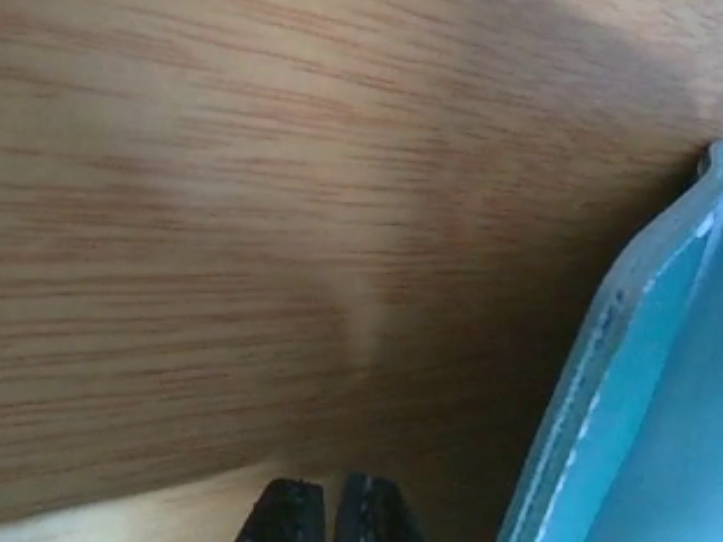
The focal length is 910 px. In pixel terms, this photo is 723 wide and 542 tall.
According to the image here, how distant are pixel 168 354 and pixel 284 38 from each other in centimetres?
3.2

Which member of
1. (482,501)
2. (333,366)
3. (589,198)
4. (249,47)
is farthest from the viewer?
(482,501)

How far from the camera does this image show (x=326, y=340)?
0.102m

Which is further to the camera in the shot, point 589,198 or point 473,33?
point 589,198

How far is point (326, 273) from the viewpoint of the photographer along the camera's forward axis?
96mm

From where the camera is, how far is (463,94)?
0.314 ft

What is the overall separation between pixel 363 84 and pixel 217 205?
18 mm

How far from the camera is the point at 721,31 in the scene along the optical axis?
12.8 centimetres

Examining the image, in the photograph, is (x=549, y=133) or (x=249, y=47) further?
(x=549, y=133)

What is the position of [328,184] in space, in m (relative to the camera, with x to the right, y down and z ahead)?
(-0.003, -0.008, 0.089)

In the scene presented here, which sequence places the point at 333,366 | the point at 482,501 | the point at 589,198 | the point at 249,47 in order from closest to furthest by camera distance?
1. the point at 249,47
2. the point at 333,366
3. the point at 589,198
4. the point at 482,501

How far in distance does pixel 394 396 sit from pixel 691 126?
62mm

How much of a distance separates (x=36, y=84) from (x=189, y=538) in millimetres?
60

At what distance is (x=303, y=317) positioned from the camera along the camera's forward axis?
97mm

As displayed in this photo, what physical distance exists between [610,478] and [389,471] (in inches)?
1.15

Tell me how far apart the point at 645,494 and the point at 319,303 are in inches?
1.99

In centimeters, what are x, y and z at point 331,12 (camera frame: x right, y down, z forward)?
(-0.3, -2.2, 7.7)

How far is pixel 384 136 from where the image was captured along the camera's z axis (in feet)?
0.296

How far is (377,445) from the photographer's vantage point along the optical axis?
122 mm

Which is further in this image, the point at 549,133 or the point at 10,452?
the point at 549,133

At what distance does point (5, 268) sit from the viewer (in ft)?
0.225

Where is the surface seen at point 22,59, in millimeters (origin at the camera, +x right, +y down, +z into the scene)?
(-23, -14, 60)

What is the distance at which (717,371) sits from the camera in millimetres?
111
